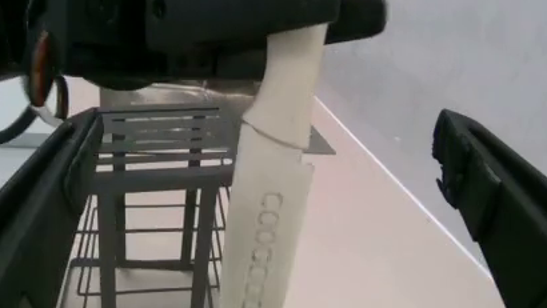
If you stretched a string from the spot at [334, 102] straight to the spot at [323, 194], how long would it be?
356 mm.
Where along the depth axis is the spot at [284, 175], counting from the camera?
135 mm.
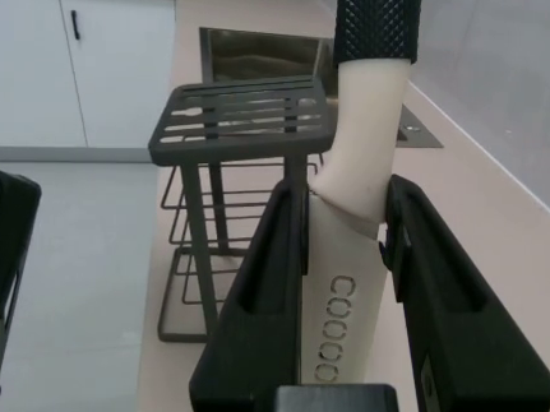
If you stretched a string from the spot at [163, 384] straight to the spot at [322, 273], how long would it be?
265 mm.
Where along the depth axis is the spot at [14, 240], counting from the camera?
480 mm.
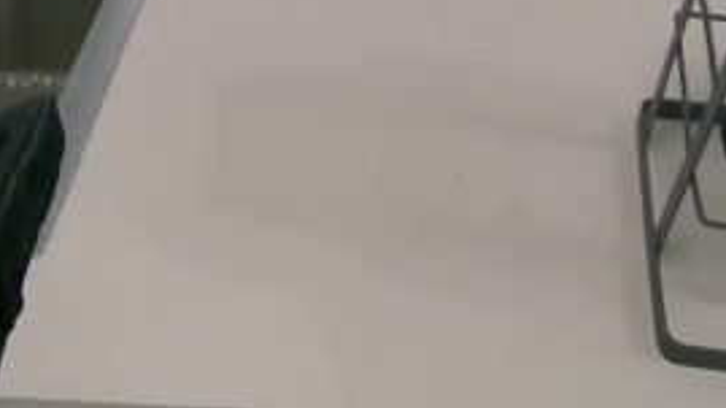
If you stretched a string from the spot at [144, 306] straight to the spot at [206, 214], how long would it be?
54 mm.
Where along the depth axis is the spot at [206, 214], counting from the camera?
384 mm.
